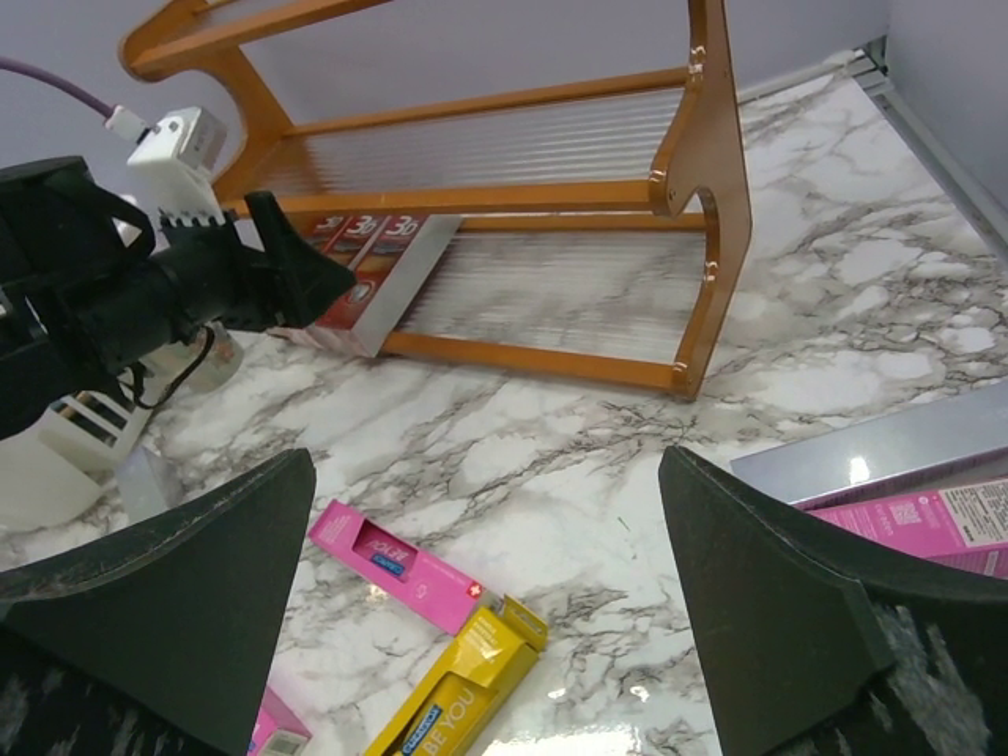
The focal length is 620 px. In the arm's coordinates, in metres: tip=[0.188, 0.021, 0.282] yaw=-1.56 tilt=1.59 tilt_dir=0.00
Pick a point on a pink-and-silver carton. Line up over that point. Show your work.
Pink-and-silver carton: at (274, 733)
Where the gripper would land: (688, 714)
Error right in the image ≈ -0.254 m
Error up in the image ≈ 0.006 m, after correcting for the viewing angle (in raw pixels, the point is below the landing spot)
Image right, in the arm's axes = (cos(yaw), sin(yaw)) = (cos(-1.56), sin(-1.56)) = (0.011, -1.000)
Image up, in the arm's axes = (-sin(yaw), cos(yaw)) = (1.000, 0.011)
Move = error right · image right + error up · image up = -0.254 · (0.011, -1.000) + 0.006 · (1.000, 0.011) = (0.003, 0.254) m
Goal = tip + move = (0.188, 0.021) + (0.003, 0.254) = (0.191, 0.275) m
Length of the move = √(0.003² + 0.254²) = 0.254 m
Lined up before the move (within 0.02 m)? 0.254 ≥ 0.02, so no
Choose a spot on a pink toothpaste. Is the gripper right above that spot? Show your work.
Pink toothpaste: at (443, 594)
Where the gripper would land: (688, 714)
Error right in the image ≈ -0.138 m
Error up in the image ≈ 0.078 m
Image right, in the arm's axes = (cos(yaw), sin(yaw)) = (cos(-1.56), sin(-1.56)) = (0.011, -1.000)
Image up, in the arm's axes = (-sin(yaw), cos(yaw)) = (1.000, 0.011)
Move = error right · image right + error up · image up = -0.138 · (0.011, -1.000) + 0.078 · (1.000, 0.011) = (0.076, 0.139) m
Goal = tip + move = (0.188, 0.021) + (0.076, 0.139) = (0.264, 0.160) m
Length of the move = √(0.076² + 0.139²) = 0.158 m
Lined up (within 0.02 m)? 0.158 ≥ 0.02, so no
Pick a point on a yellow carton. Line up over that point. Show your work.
Yellow carton: at (495, 649)
Where the gripper would land: (688, 714)
Error right in the image ≈ -0.101 m
Error up in the image ≈ 0.039 m
Image right, in the arm's axes = (cos(yaw), sin(yaw)) = (cos(-1.56), sin(-1.56)) = (0.011, -1.000)
Image up, in the arm's axes = (-sin(yaw), cos(yaw)) = (1.000, 0.011)
Move = error right · image right + error up · image up = -0.101 · (0.011, -1.000) + 0.039 · (1.000, 0.011) = (0.038, 0.101) m
Goal = tip + move = (0.188, 0.021) + (0.038, 0.101) = (0.226, 0.122) m
Length of the move = √(0.038² + 0.101²) = 0.108 m
Lined up before the move (within 0.02 m)? 0.108 ≥ 0.02, so no
